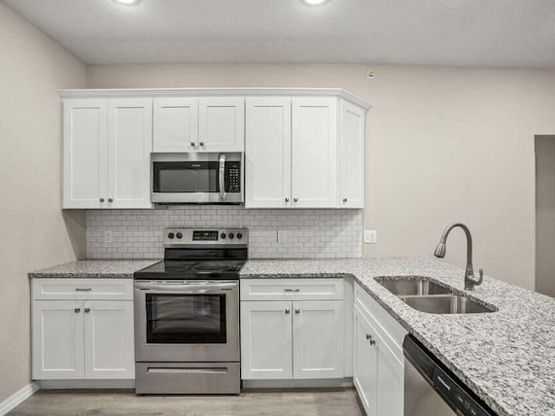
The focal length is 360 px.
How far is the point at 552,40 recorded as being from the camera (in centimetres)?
279

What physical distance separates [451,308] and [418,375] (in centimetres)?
79

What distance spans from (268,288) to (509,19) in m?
2.62

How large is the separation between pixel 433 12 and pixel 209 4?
1543 millimetres

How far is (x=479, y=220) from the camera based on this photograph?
11.0 feet

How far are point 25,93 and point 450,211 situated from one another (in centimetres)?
366

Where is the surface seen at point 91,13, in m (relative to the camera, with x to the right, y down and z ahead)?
(-1.30, -1.37, 2.53)

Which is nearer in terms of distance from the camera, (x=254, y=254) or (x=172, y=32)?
(x=172, y=32)

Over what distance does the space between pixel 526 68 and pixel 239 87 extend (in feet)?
8.98

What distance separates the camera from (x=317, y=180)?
3.00 meters

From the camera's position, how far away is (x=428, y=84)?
3342mm

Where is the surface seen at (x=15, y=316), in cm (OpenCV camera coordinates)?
(-183, 76, 254)

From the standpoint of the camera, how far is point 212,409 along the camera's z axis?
2.49 m

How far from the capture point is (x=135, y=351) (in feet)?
8.76

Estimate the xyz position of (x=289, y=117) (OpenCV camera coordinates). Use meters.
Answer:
(0.10, -0.77, 3.00)

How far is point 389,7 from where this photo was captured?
7.87 ft

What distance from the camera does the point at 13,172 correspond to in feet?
8.27

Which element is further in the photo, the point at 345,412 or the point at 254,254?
the point at 254,254

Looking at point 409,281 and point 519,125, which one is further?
point 519,125

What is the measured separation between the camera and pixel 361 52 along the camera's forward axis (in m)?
3.09

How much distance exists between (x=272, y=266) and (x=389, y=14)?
6.81 feet
